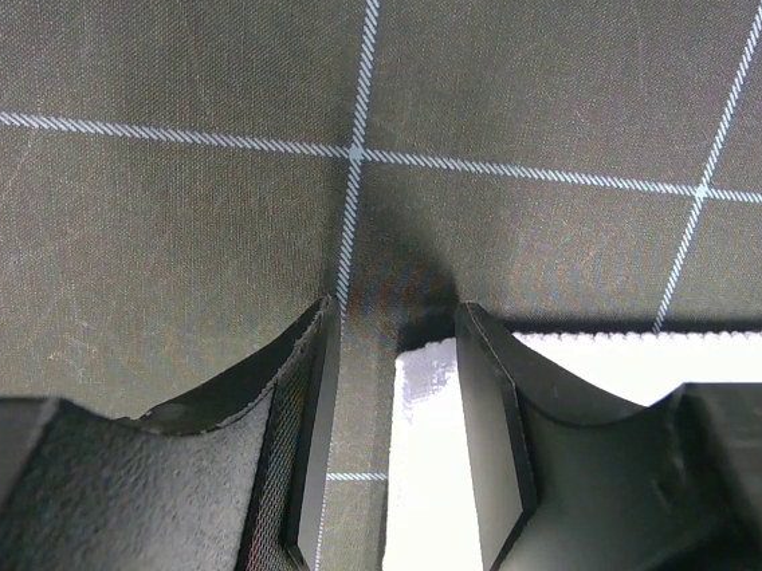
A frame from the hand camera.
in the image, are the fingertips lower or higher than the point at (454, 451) Higher.
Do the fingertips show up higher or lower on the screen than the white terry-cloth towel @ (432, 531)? Higher.
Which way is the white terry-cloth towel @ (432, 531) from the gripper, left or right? Right.
